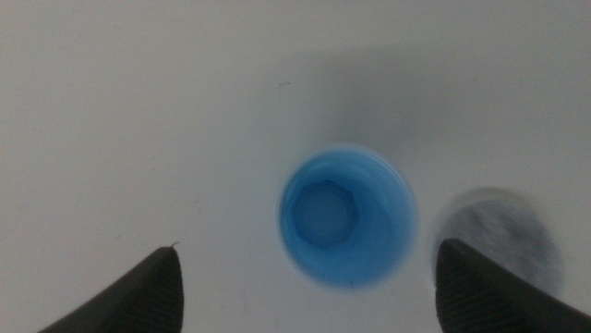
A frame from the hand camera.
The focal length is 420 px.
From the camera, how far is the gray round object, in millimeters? Roughly 282 mm from the viewpoint.
